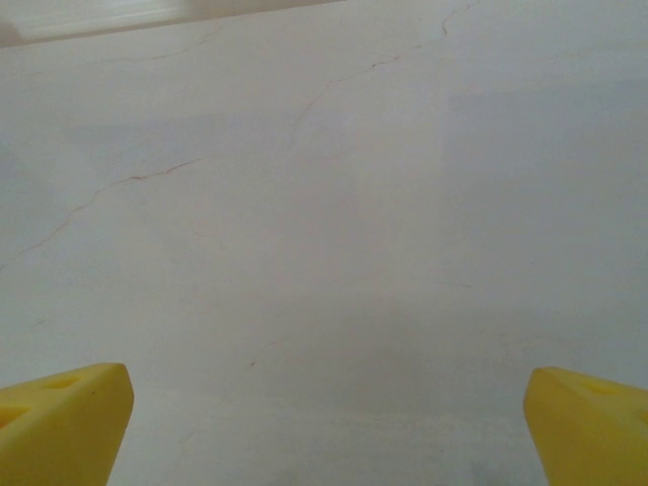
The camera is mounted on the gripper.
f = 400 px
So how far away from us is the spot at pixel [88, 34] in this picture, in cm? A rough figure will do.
Around 45 cm.
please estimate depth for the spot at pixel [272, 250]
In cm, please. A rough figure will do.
It's about 21 cm away.
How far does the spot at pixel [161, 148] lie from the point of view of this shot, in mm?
It's about 281 mm away.
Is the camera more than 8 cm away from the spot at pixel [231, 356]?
yes
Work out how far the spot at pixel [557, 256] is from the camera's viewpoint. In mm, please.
Roughly 175 mm.
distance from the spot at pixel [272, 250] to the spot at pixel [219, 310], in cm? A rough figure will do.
Estimated: 4 cm.
